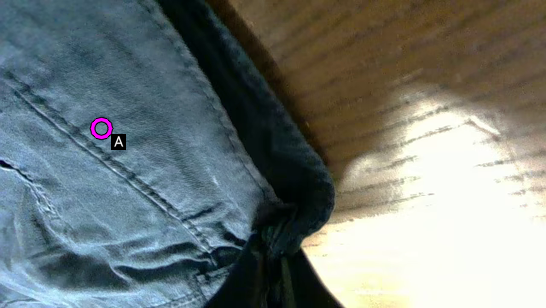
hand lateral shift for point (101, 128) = left by 6.1 cm
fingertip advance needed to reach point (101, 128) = 2.1 cm
